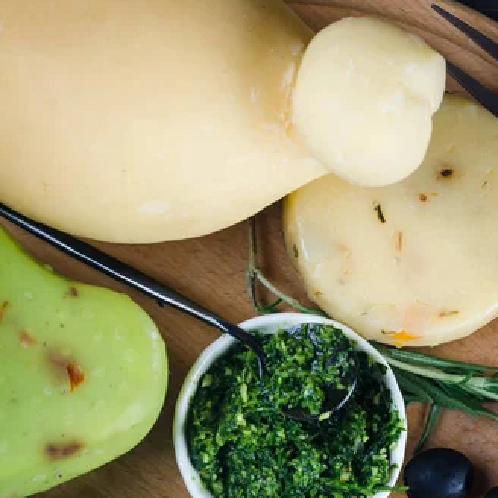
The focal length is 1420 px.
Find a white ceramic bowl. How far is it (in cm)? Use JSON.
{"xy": [204, 492], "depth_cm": 43.0}
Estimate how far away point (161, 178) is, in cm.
39.4
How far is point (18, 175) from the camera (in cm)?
39.7
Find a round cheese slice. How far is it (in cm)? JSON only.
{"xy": [424, 236], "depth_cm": 42.8}
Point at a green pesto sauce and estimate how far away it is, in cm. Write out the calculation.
Position in the image: (287, 447)
Opposite edges: (201, 479), (384, 386)
Size in pixels = √((384 − 201)² + (479 − 386)²) = 205 px
Actual size ≈ 6.2 cm
Depth = focal length × actual size ÷ size in pixels = 1420 × 6.2 ÷ 205 = 42.9 cm
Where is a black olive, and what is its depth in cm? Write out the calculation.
Position in the image: (439, 477)
Opposite edges: (406, 485), (472, 469)
Size in pixels = √((472 − 406)² + (485 − 469)²) = 68 px
Actual size ≈ 2.1 cm
Depth = focal length × actual size ÷ size in pixels = 1420 × 2.1 ÷ 68 = 43.9 cm
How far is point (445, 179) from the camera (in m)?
0.430
